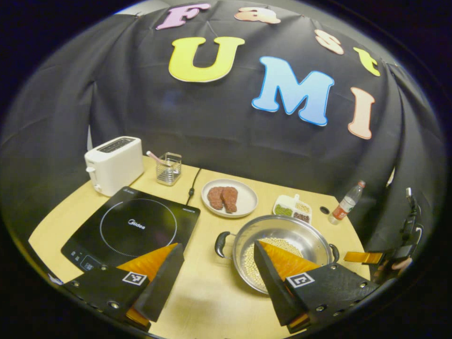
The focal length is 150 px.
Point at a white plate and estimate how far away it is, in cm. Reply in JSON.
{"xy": [247, 202], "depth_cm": 57.0}
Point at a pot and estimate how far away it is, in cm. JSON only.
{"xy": [289, 228], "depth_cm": 41.3}
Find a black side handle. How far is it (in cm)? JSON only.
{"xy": [219, 243], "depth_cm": 31.2}
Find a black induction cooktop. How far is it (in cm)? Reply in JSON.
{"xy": [140, 222], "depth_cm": 33.4}
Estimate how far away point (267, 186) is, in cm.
73.0
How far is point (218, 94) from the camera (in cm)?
59.7
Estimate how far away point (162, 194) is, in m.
0.540
